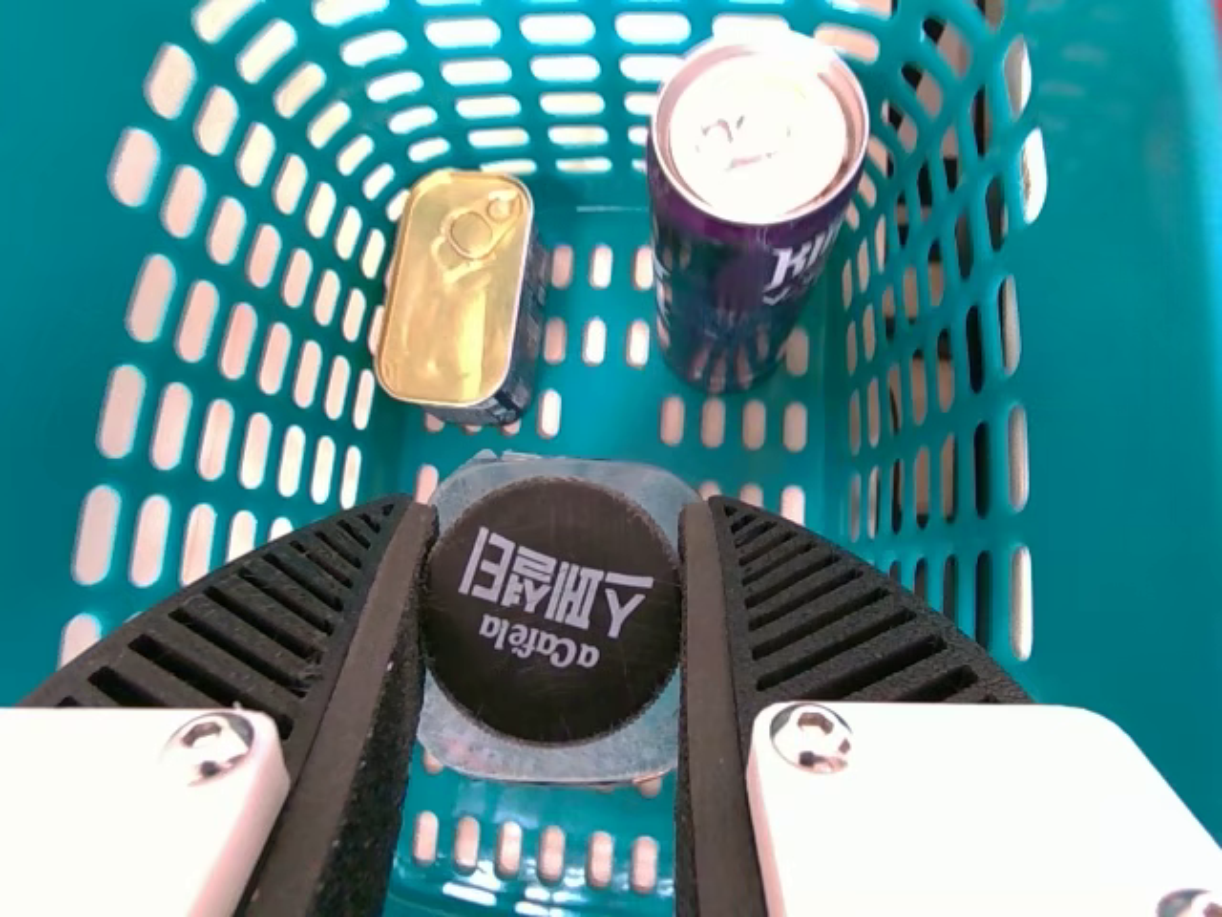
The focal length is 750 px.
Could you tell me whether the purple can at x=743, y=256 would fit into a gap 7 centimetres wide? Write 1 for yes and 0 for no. 1
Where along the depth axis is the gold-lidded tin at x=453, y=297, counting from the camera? 30.4 centimetres
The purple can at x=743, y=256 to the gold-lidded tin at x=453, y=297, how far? 14.5 centimetres
